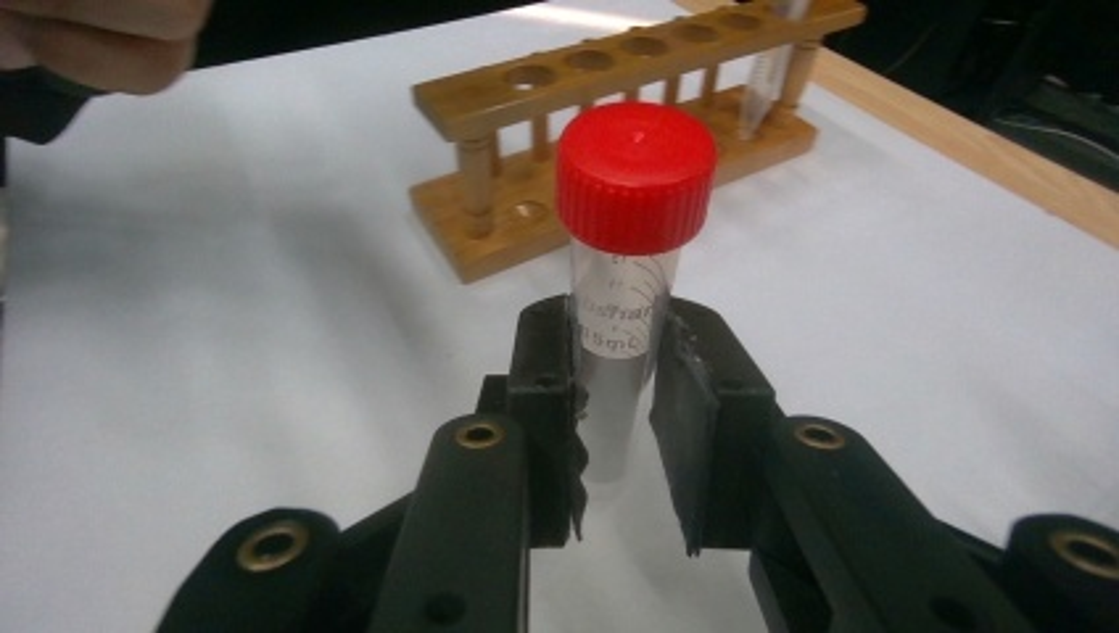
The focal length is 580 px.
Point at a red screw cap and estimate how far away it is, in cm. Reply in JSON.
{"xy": [634, 156], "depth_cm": 5.8}
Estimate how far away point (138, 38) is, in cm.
15.2
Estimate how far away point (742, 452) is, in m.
0.07
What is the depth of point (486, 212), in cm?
26.7
